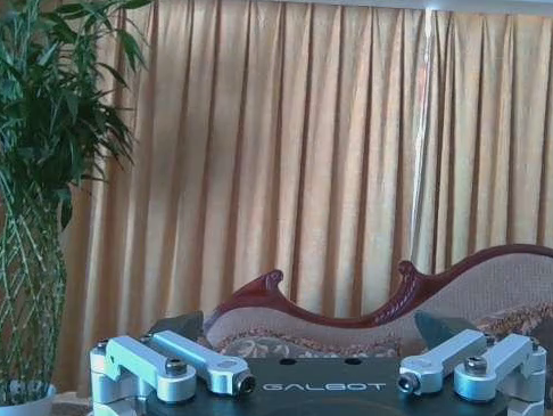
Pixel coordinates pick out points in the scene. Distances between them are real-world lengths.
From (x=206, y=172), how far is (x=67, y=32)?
940 mm

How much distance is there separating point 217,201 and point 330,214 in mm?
627

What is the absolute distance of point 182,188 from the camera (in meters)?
2.51

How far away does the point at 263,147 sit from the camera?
249.7 cm

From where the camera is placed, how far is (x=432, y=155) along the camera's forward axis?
8.001ft

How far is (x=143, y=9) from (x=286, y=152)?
1124 millimetres

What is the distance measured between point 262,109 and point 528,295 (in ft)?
5.24

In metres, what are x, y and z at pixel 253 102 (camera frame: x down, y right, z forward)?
(-0.590, -0.130, 2.513)

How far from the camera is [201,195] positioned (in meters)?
2.51

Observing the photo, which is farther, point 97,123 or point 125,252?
point 125,252

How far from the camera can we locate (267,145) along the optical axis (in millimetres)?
2497

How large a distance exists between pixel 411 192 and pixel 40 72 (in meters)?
1.83

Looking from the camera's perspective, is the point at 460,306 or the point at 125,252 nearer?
the point at 460,306

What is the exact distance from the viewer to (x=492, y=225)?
243.7 centimetres

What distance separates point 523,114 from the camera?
2.46m

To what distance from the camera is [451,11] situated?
98.20 inches

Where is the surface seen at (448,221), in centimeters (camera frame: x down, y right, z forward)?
(7.6, 94.9, 244.0)

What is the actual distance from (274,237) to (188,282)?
543 mm

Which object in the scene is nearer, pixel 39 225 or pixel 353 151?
pixel 39 225

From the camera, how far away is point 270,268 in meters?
2.44

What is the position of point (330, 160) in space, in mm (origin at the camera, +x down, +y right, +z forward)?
(-262, 296, 2460)
